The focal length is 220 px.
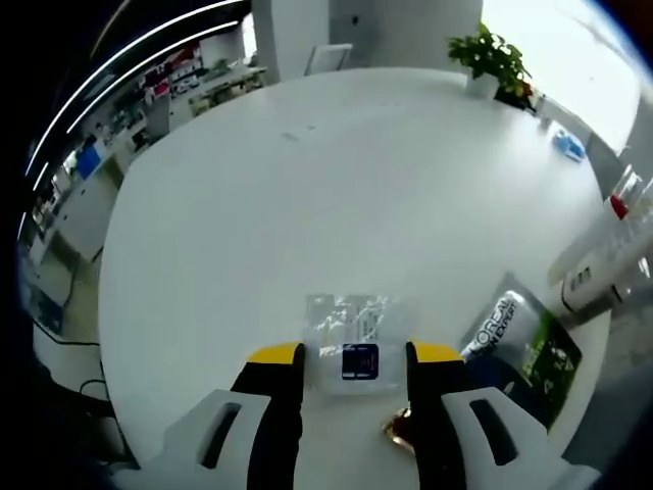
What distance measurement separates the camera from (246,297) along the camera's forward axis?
0.167m

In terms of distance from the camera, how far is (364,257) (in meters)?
0.186

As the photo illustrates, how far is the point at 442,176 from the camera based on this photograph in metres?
0.250

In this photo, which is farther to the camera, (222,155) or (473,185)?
(222,155)

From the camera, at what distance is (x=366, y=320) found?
129 millimetres

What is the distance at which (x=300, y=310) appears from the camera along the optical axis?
0.161m

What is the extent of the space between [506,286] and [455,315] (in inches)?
2.65

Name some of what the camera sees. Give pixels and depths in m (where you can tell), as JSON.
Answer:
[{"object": "white round table", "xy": [307, 184], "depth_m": 0.243}, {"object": "potted plant", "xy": [490, 57]}, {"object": "blue label", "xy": [360, 362], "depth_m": 0.118}, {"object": "white tube", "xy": [602, 271]}]

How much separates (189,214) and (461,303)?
0.326m

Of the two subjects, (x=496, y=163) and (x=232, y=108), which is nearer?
(x=496, y=163)

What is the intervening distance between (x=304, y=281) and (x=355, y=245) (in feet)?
0.180

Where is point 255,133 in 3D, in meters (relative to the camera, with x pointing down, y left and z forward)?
(-0.227, 0.176, 0.343)

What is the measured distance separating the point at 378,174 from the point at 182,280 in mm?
255

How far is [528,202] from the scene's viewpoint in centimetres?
22.8

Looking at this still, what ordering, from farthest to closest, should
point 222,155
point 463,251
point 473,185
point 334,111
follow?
1. point 334,111
2. point 222,155
3. point 473,185
4. point 463,251

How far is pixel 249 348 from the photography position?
0.143 metres

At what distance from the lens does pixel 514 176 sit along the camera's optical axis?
0.264 m

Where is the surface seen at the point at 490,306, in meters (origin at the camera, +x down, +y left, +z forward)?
(0.048, -0.124, 0.154)
